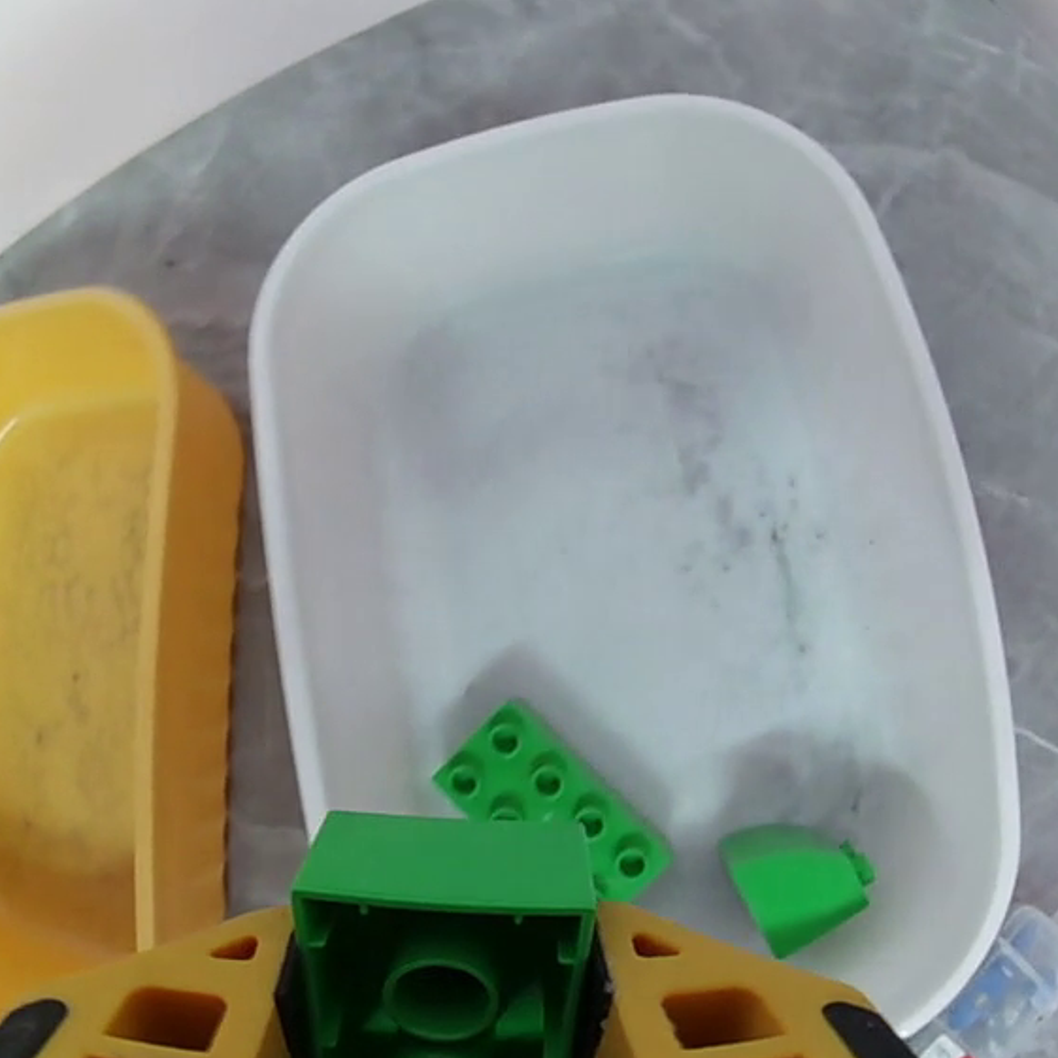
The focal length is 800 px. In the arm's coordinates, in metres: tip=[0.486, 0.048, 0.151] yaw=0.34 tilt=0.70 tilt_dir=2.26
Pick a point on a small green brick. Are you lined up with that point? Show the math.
Small green brick: at (513, 768)
Where the gripper would land, going straight down: (455, 939)
Offset right in the image ~ -0.016 m (as if seen from straight overhead; perspective puts the point's pixel right of the landing spot)
Offset up in the image ~ 0.010 m
Image right, in the arm's axes = (cos(yaw), sin(yaw)) = (cos(0.34), sin(0.34)) = (0.943, 0.333)
Image up, in the arm's axes = (-sin(yaw), cos(yaw)) = (-0.333, 0.943)
Move = offset right * image right + offset up * image up = -0.016 * (0.943, 0.333) + 0.010 * (-0.333, 0.943) = (-0.018, 0.004) m
Goal = tip + move = (0.486, 0.048) + (-0.018, 0.004) = (0.468, 0.052) m
Length of the move = sqrt((-0.018)**2 + 0.004**2) = 0.018 m
Lined up (within 0.02 m)? 0.018 < 0.02, so yes
